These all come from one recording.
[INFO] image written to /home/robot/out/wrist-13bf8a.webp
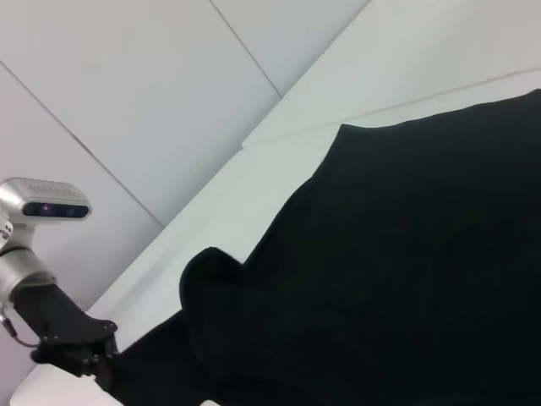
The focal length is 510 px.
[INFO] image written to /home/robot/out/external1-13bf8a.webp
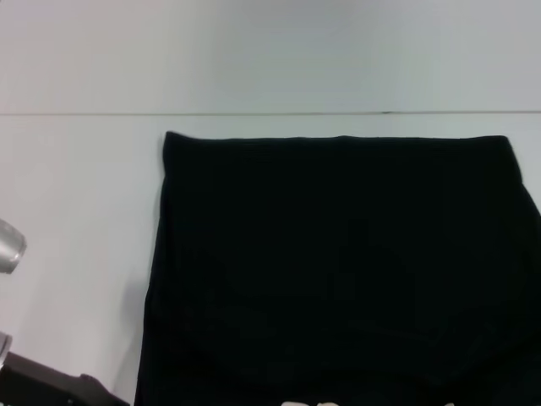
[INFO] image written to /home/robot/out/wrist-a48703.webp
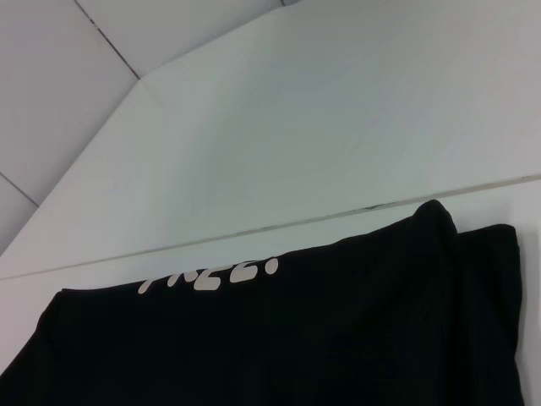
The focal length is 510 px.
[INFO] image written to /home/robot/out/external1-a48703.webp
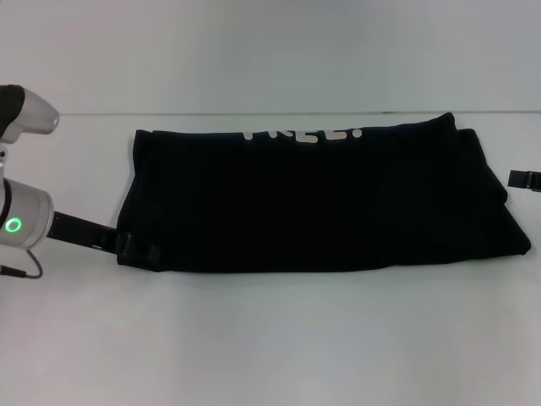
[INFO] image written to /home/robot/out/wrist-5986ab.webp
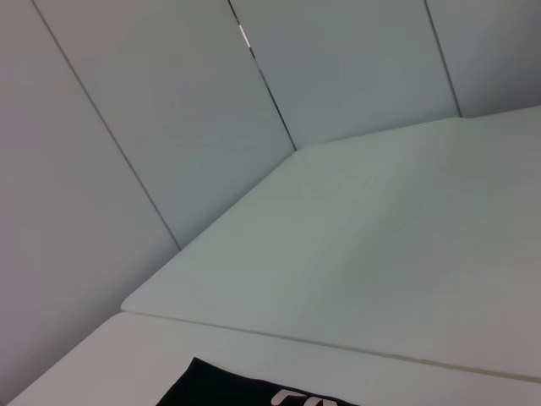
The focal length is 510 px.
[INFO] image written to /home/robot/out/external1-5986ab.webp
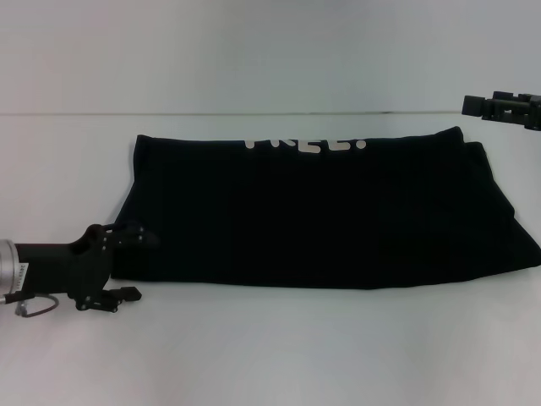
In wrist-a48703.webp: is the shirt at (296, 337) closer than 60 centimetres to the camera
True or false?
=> True.
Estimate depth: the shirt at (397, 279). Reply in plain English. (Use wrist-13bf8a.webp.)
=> Depth: 40.8 centimetres.
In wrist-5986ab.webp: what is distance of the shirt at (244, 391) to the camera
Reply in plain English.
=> 52.9 centimetres or so.
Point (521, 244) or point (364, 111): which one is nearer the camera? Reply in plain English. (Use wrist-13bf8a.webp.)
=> I'd say point (521, 244).
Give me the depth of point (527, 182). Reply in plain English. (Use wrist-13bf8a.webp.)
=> 39.8 centimetres from the camera.
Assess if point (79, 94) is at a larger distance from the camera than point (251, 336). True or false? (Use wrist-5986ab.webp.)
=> True.
